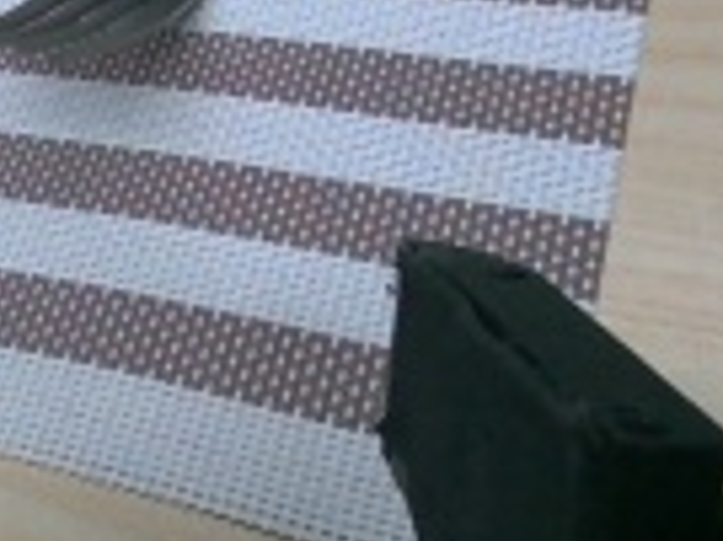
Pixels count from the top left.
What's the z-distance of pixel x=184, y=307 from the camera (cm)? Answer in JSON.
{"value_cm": 15.2}
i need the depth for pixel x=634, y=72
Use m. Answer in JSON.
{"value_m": 0.168}
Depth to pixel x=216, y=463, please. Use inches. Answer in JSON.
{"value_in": 5.6}
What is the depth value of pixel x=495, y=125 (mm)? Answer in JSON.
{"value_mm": 165}
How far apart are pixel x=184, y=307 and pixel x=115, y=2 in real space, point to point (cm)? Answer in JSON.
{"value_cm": 5.1}
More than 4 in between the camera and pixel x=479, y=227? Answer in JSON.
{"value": true}
